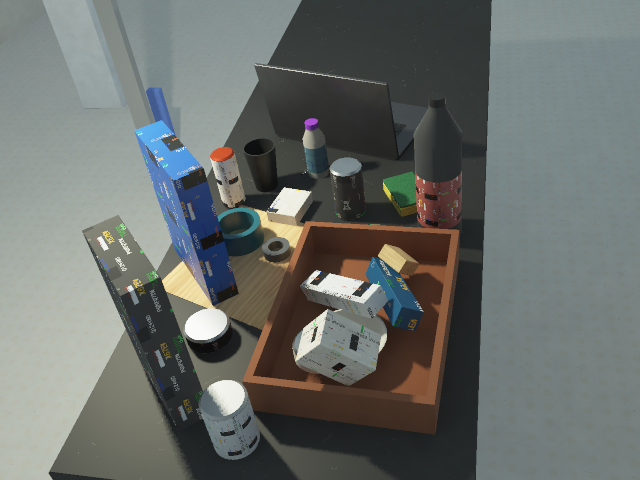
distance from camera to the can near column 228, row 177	1.5 m
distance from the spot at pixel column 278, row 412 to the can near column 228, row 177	0.6 m
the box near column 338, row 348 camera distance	1.0 m
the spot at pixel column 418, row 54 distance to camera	2.0 m
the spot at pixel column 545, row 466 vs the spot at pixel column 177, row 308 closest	the spot at pixel column 177, row 308
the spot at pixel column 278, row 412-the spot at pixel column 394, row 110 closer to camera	the spot at pixel column 278, row 412
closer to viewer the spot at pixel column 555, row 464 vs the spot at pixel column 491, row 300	the spot at pixel column 555, row 464
